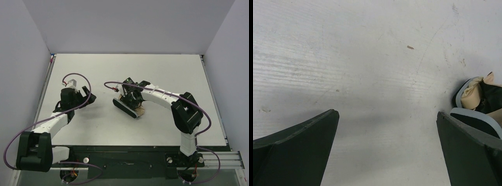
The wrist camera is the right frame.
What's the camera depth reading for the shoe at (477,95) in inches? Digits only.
10.7
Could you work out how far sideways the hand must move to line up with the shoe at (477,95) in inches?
5.6 to the right
